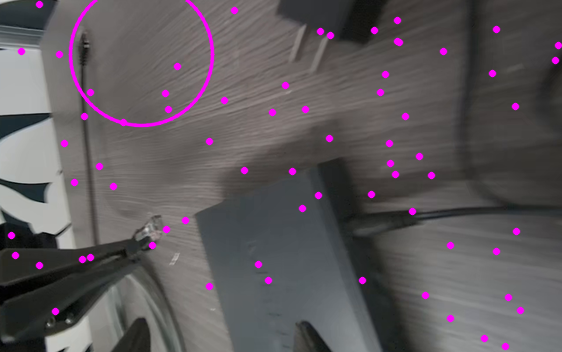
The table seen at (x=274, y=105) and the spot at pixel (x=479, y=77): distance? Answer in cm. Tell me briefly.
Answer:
Estimated: 9.0 centimetres.
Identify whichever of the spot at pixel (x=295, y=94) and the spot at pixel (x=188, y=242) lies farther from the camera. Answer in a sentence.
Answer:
The spot at pixel (x=188, y=242) is more distant.
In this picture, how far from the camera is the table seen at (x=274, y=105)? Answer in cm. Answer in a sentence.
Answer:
Its depth is about 17.0 centimetres.
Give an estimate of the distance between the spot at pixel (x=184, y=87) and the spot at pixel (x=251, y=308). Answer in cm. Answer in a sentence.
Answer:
The distance is about 15.6 centimetres.
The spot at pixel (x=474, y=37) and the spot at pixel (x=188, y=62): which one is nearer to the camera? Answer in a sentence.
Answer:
That's the spot at pixel (x=474, y=37).
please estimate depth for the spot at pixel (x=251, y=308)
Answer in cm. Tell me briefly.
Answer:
17.4 centimetres or so.
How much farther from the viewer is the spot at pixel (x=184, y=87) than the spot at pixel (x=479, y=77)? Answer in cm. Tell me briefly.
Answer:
Estimated 10.5 centimetres.
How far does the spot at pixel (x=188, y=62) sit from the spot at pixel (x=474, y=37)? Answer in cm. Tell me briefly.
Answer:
Best guess: 17.2 centimetres.
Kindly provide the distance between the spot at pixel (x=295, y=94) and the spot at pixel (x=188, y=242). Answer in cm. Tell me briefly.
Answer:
Looks like 16.0 centimetres.
